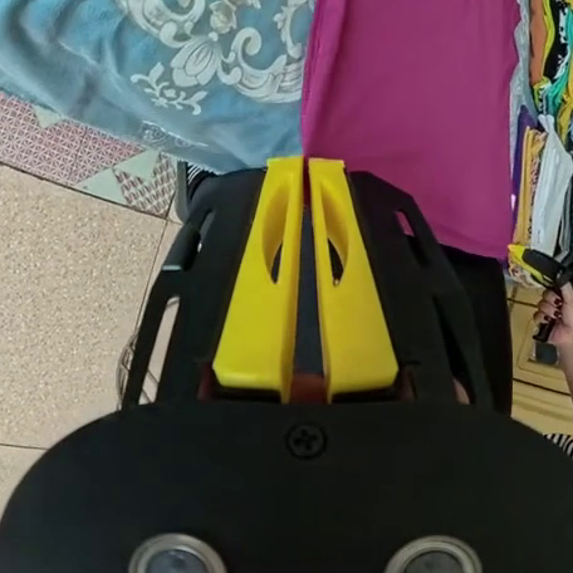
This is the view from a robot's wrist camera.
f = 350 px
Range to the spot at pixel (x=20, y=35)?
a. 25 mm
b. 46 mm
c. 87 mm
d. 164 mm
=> d.
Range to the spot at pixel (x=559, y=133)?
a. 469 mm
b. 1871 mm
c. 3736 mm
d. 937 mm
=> d.
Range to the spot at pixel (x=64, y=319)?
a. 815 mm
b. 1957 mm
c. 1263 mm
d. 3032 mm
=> a.
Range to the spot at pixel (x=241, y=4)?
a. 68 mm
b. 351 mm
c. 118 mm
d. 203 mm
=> d.
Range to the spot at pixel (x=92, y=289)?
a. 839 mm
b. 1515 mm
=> a.
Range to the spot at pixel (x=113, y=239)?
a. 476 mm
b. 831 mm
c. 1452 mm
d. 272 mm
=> b.
